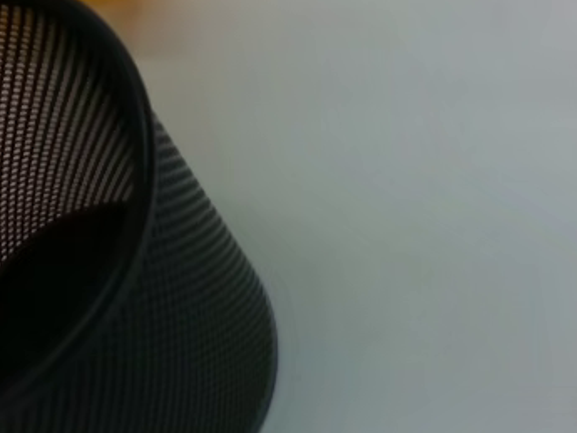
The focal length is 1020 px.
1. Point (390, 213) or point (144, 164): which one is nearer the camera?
Point (144, 164).
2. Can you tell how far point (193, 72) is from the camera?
About 280 millimetres.
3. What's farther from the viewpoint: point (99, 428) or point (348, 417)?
Point (348, 417).
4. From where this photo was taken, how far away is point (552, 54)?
About 260 millimetres.
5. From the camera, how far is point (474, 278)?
About 241 millimetres.
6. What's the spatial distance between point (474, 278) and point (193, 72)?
About 95 millimetres.
